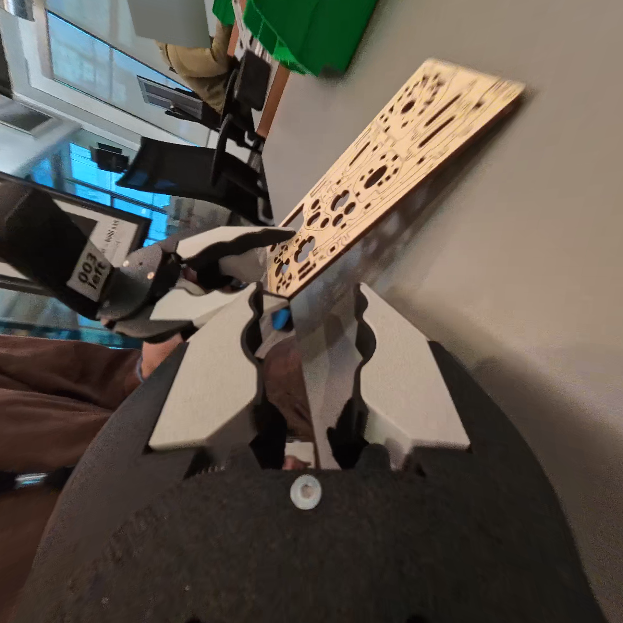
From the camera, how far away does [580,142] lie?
90 millimetres

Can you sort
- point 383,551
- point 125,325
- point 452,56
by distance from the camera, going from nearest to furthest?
point 383,551 → point 452,56 → point 125,325

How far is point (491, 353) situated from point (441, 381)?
0.040m

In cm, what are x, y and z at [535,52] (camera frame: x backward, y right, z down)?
(-11.0, 9.4, -10.9)

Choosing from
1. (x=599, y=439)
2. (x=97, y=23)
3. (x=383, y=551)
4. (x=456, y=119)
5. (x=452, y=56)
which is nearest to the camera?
(x=383, y=551)

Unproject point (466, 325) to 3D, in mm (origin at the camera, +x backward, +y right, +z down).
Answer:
(-112, 66, 6)

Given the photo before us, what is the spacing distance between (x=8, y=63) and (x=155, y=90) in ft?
12.403

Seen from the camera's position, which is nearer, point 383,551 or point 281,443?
point 383,551

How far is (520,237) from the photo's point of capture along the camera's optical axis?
10.1 cm

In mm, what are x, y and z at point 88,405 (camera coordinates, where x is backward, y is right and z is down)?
(-305, -260, 110)

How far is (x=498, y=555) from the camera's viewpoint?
0.138 ft

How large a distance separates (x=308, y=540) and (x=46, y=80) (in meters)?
5.765

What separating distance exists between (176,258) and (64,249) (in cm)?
6.9

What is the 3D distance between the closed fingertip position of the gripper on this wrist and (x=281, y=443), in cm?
13.9

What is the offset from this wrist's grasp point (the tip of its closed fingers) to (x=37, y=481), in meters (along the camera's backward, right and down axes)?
(-0.062, -0.224, 0.155)

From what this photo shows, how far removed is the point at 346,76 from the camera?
10.72 inches

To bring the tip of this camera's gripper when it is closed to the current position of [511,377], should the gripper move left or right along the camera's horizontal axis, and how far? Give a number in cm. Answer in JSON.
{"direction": "right", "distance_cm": 7.3}

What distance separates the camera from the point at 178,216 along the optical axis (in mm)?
4266

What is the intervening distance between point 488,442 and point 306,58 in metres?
0.339

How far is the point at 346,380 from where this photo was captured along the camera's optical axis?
0.571ft

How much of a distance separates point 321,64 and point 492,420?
0.337 meters

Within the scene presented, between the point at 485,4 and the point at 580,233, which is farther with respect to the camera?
the point at 485,4

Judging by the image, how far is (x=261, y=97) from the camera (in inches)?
22.40

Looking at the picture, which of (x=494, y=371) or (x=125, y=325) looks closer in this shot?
(x=494, y=371)

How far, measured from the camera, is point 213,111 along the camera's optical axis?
1648 mm

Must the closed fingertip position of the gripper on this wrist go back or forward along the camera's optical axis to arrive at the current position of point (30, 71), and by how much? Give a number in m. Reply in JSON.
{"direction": "forward", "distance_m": 3.174}

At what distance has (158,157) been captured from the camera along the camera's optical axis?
3.884 feet
